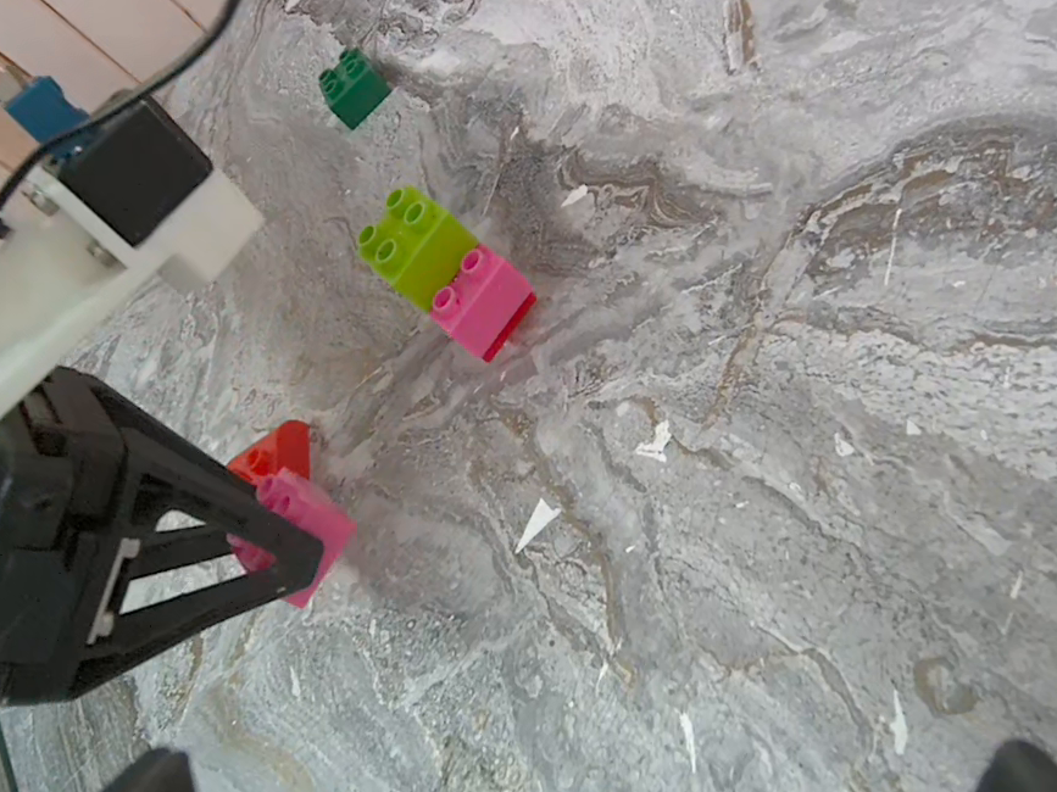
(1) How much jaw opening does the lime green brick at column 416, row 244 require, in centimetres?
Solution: Looks like 3.4 cm.
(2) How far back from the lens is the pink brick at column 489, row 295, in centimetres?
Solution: Maybe 29.8 cm.
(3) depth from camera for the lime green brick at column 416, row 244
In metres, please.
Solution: Roughly 0.294 m from the viewpoint.
